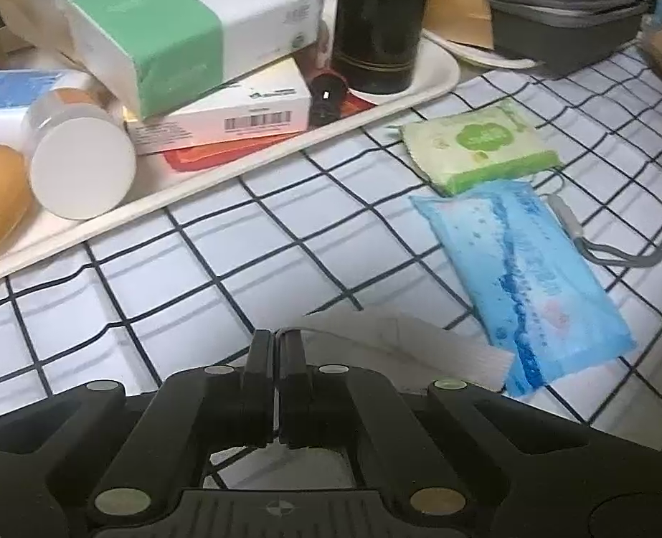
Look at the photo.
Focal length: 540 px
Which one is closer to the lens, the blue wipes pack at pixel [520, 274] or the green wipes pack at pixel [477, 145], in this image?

I'd say the blue wipes pack.

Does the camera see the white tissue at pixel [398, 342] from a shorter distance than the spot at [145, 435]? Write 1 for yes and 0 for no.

0

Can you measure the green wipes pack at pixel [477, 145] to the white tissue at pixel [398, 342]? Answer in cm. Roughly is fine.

Best guess: 14 cm.

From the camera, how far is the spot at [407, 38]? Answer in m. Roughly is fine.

The depth is 0.35 m.

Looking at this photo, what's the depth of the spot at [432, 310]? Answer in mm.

250 mm.

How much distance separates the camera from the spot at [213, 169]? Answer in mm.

About 277 mm from the camera.

